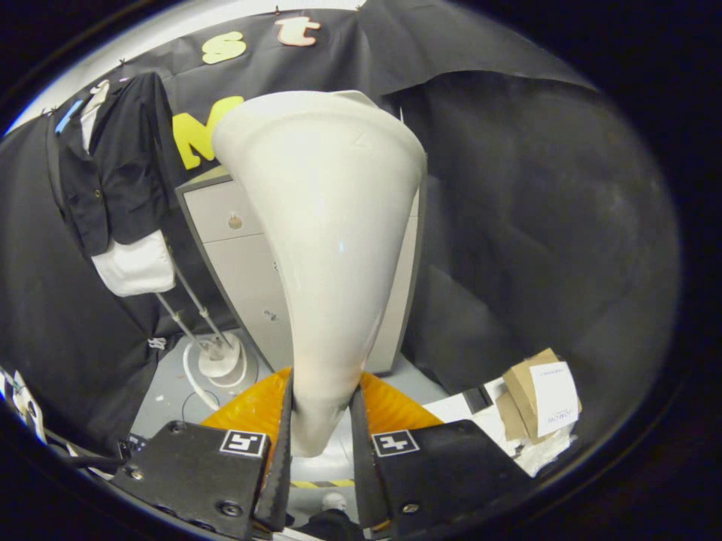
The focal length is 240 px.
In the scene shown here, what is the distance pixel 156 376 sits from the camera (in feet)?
0.524

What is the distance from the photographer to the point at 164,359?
0.186m

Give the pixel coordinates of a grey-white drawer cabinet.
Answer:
(236, 255)

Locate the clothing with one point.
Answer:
(116,165)

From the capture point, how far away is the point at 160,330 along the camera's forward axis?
0.674 ft

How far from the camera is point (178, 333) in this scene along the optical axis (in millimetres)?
222
